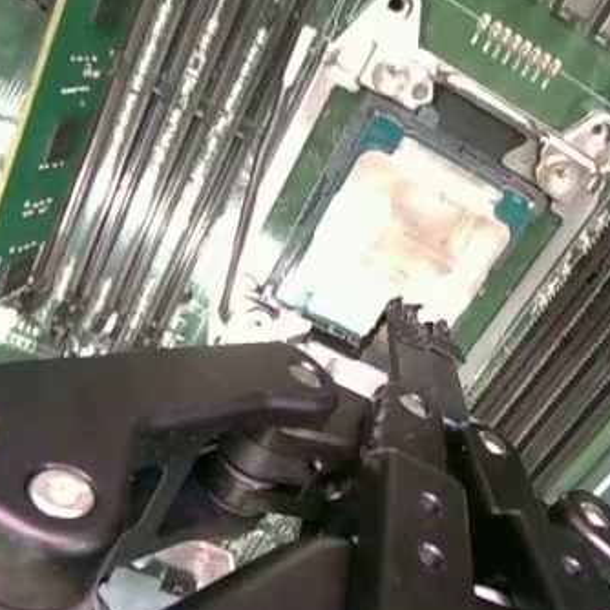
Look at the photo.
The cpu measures 0.043 metres across.
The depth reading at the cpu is 0.177 metres.
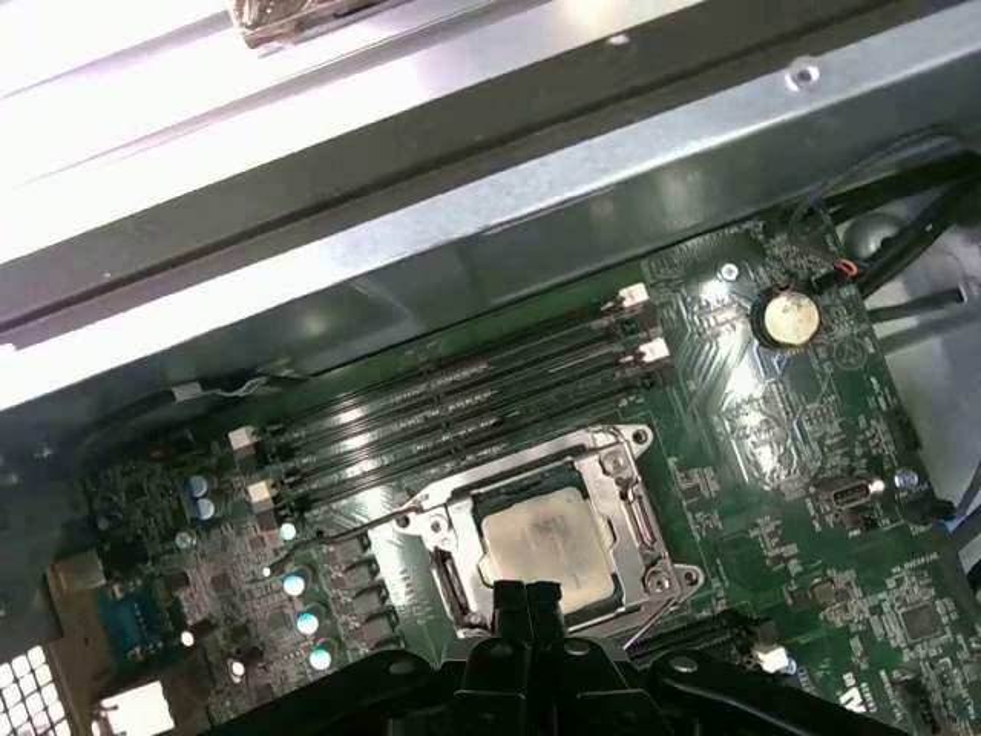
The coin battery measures 0.024 metres across.
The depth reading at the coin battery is 0.220 metres.
